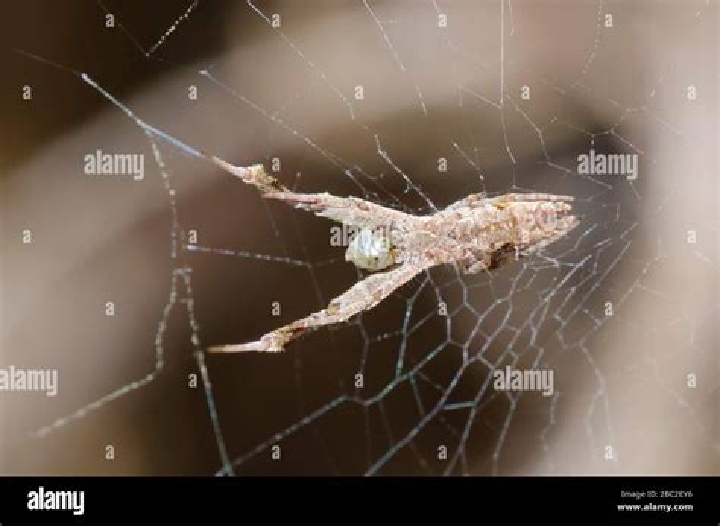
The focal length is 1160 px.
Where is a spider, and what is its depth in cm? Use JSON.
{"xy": [412, 243], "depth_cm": 3.7}
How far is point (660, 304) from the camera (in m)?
0.041
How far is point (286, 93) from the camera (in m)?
0.038
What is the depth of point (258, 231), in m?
0.039
